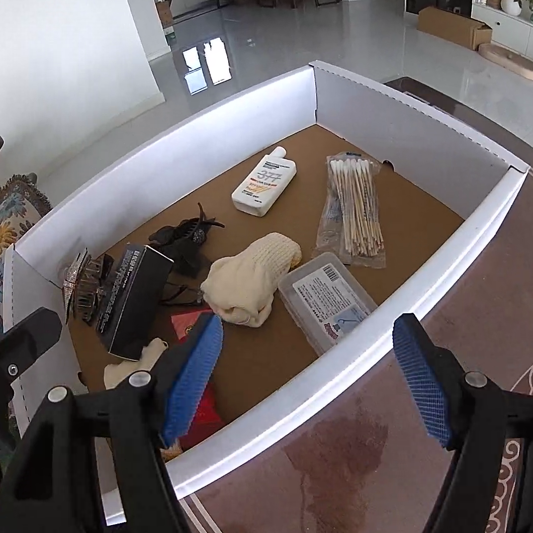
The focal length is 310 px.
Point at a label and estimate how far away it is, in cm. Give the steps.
Position in the image: (328, 297)
Opposite edges: (312, 314), (350, 287)
Size in pixels = √((350 − 312)² + (314 − 287)²) = 47 px
Real size ≈ 4.1 cm
Depth = focal length × real size / size in pixels = 310 × 4.1 / 47 = 27.0 cm
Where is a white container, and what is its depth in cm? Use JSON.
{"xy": [259, 190], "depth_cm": 35.1}
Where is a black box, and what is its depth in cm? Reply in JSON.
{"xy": [127, 315], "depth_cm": 22.6}
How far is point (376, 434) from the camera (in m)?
0.213
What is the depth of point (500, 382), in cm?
21.4
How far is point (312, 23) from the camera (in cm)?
259.9
